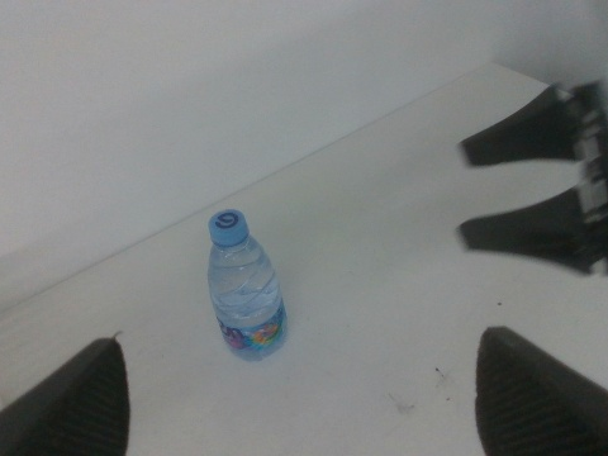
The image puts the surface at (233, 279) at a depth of 48.2cm.
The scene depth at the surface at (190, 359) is 57.7cm.
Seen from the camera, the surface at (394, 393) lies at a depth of 51.8cm.
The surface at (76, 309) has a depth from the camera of 65.1cm.
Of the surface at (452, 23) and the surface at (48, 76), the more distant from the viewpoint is the surface at (452, 23).
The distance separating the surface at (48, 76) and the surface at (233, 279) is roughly 27.4cm.
